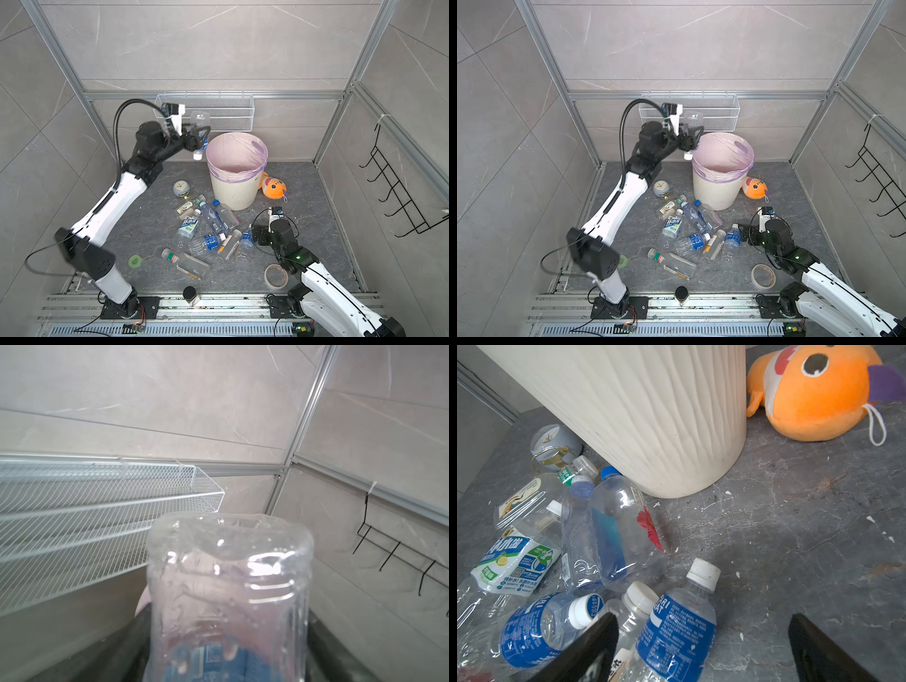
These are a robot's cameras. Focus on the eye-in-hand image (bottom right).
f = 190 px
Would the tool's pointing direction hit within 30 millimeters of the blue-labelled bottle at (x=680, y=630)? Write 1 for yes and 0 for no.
0
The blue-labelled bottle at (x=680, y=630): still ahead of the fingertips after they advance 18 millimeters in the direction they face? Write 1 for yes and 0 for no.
1
